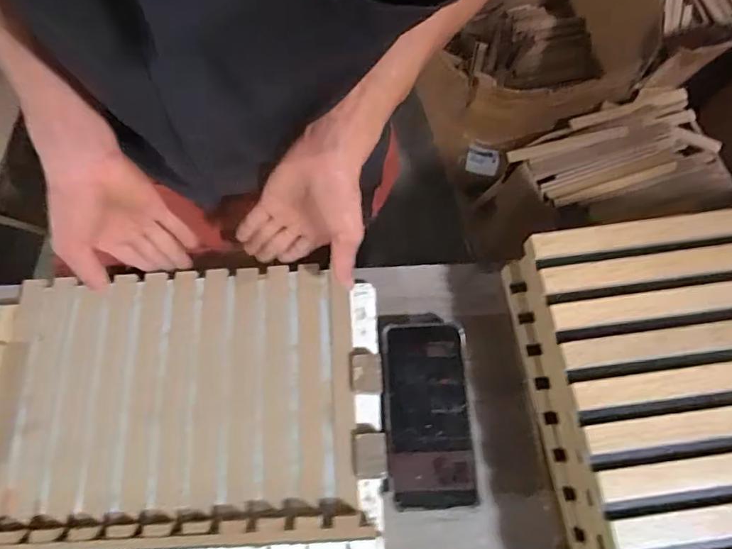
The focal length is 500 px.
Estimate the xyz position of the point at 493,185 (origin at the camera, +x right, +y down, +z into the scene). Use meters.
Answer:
(0.301, -0.211, 1.182)

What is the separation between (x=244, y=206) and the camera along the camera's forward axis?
56.7 centimetres

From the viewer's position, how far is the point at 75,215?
40.6cm

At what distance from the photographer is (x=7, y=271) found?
4.420ft

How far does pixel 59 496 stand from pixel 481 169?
3.356 ft

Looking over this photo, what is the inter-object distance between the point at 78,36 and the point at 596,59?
49.79 inches

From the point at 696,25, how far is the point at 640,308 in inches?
49.16

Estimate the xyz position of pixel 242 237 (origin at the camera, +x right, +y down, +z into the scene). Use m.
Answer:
(-0.120, -0.036, 0.487)

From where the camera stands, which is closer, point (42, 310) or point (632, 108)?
point (42, 310)

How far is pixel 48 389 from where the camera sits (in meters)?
0.485

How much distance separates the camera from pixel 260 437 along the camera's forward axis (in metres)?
0.470

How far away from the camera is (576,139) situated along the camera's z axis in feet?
3.288

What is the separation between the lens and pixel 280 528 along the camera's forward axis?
42.5cm

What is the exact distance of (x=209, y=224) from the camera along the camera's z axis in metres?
0.576

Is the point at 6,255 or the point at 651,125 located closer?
the point at 651,125

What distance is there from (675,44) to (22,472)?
1.546m

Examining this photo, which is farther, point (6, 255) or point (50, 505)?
point (6, 255)

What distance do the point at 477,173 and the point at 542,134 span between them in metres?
0.201

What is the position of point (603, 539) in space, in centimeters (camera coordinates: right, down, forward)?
(17.8, 19.9, 38.8)

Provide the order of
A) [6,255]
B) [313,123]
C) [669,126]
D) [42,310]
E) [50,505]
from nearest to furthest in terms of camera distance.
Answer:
1. [313,123]
2. [50,505]
3. [42,310]
4. [669,126]
5. [6,255]

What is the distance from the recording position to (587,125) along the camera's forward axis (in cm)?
100.8

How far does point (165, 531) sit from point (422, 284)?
0.323m

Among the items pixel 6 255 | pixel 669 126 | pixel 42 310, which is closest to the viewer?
pixel 42 310
